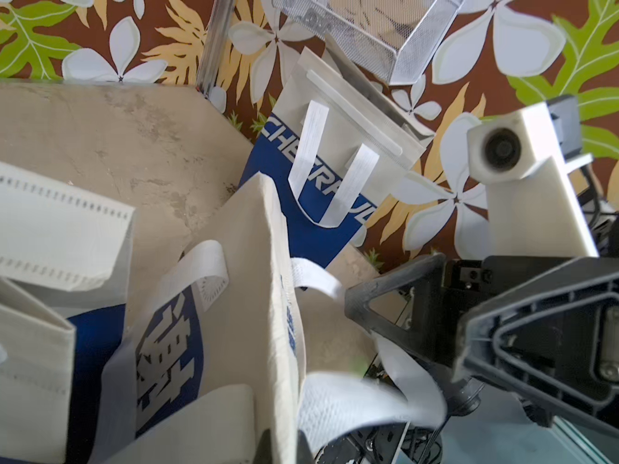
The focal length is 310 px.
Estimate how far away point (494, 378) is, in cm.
11.9
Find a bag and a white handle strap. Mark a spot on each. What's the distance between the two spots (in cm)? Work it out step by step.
Bag: at (333, 151), depth ≈ 40.1 cm
White handle strap: at (364, 161), depth ≈ 37.1 cm
Offset across the image ≈ 3.9 cm
Depth offset = 40.1 − 37.1 = 3.0 cm
Total distance = √(offset across the image² + depth offset²) = √(3.9² + 3.0²) = 4.9 cm
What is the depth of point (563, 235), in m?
0.164
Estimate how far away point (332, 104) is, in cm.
38.7
